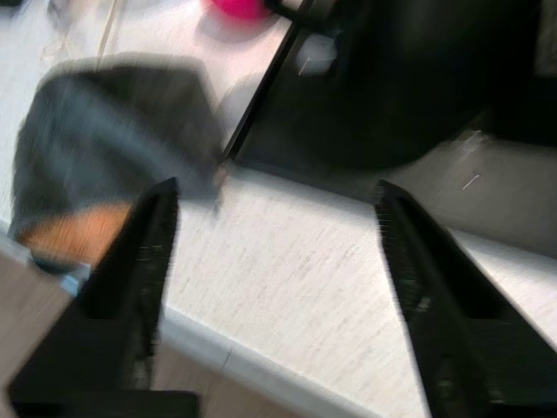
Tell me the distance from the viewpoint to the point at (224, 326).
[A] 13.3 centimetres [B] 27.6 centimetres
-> [B] 27.6 centimetres
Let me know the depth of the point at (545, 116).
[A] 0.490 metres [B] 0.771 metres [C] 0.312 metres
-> [C] 0.312 metres
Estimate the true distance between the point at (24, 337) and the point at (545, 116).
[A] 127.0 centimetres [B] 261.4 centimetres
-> [A] 127.0 centimetres
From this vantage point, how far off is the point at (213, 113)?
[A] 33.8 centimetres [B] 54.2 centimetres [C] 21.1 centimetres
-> [A] 33.8 centimetres
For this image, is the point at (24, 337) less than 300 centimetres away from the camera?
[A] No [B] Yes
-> [B] Yes
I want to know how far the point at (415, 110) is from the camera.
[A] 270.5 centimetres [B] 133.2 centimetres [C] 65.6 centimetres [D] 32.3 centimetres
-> [D] 32.3 centimetres
